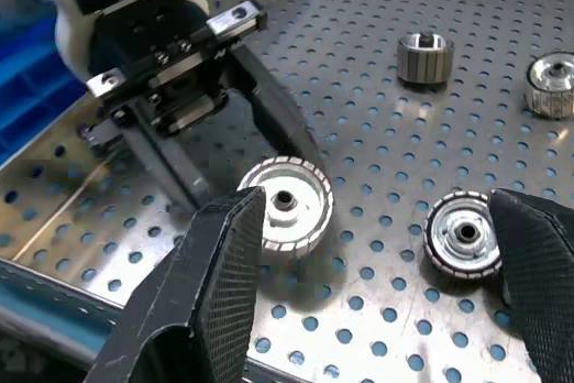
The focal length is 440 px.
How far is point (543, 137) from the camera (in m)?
0.265
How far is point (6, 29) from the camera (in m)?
0.216
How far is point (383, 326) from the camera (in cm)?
18.9
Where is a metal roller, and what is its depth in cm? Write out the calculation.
Position in the image: (426, 54)
Edges: (397, 58), (452, 58)
Span in pixels = 452 - 397 = 55 px
Real span: about 3.5 cm
Depth = focal length * real span / span in pixels = 440 * 3.5 / 55 = 28.0 cm
